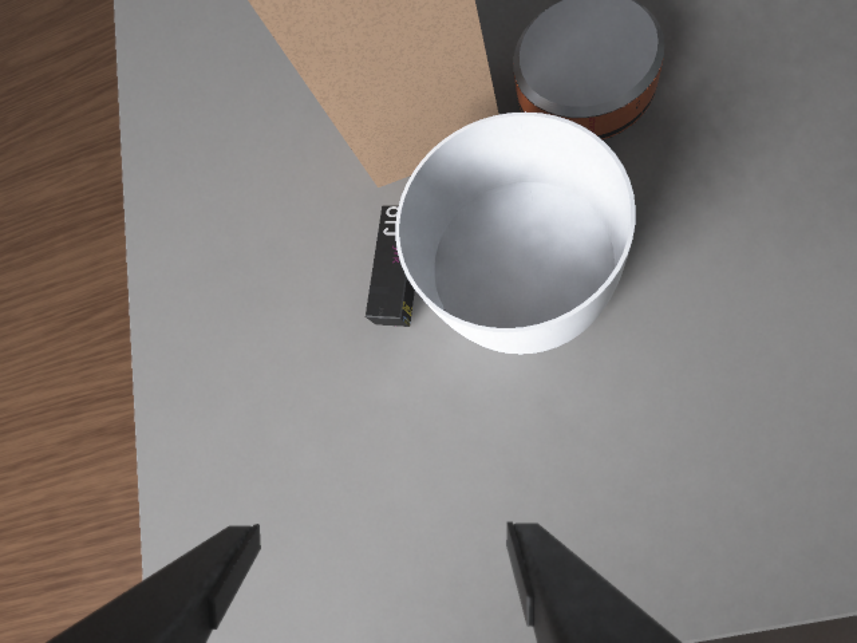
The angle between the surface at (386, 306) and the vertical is 90°.
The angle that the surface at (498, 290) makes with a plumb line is 90°.
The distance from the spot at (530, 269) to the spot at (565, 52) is 128 mm.
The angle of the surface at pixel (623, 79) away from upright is 90°.
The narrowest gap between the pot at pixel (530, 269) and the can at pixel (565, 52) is 26 mm.
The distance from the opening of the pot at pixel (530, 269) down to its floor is 63 mm.
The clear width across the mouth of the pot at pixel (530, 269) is 111 mm.
